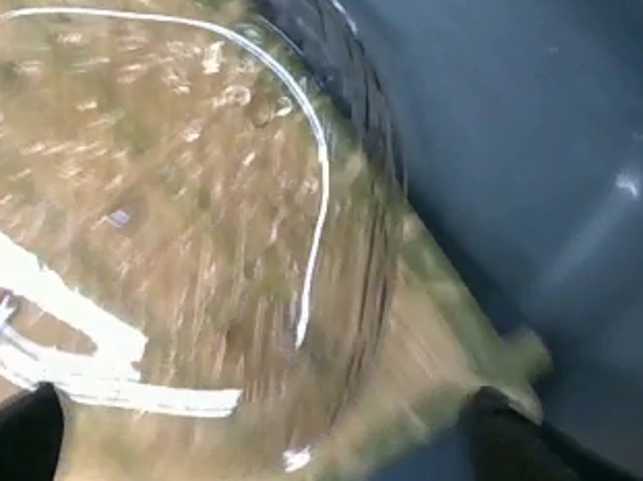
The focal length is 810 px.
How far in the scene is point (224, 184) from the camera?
20.8cm

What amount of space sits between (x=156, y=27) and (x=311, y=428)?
0.367 feet

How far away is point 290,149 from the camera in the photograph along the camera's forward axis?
20.7cm

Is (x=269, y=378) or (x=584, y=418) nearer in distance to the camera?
(x=584, y=418)

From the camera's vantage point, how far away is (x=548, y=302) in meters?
0.217

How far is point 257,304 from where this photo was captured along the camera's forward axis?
213mm

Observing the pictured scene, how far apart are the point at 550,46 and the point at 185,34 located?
0.302ft

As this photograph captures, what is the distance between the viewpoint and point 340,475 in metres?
0.228

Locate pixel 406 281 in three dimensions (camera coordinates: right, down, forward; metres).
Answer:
(0.021, 0.011, 0.208)

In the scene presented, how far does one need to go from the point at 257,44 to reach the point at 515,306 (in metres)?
0.097

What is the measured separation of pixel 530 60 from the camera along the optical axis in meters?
0.214

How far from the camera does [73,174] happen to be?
20.9cm

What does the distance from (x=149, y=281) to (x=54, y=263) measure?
26 mm

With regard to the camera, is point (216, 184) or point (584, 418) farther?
point (216, 184)

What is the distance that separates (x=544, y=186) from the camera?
220 millimetres

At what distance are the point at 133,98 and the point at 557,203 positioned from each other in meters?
0.114

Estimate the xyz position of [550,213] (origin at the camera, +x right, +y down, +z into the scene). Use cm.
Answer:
(6.1, -0.7, 22.0)

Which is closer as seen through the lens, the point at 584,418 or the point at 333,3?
the point at 584,418

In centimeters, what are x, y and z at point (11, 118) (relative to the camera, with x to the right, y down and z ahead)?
(-8.0, -3.1, 20.8)

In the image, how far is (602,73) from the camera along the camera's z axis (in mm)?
209

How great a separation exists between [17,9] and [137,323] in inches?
3.36
